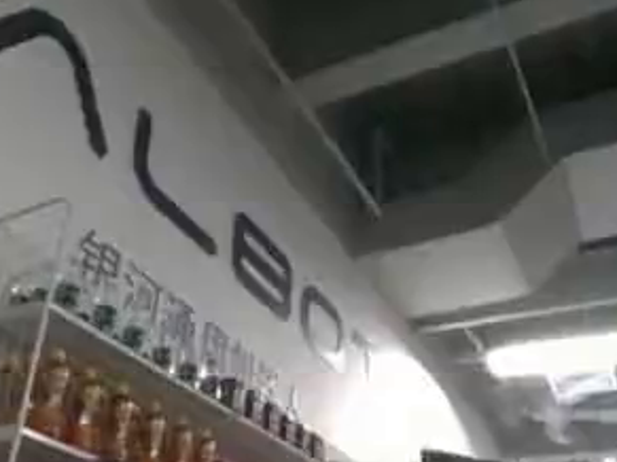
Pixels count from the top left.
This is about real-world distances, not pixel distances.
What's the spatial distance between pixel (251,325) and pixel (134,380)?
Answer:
44.8 cm
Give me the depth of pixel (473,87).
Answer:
160.0 cm
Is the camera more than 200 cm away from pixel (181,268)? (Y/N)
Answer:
N
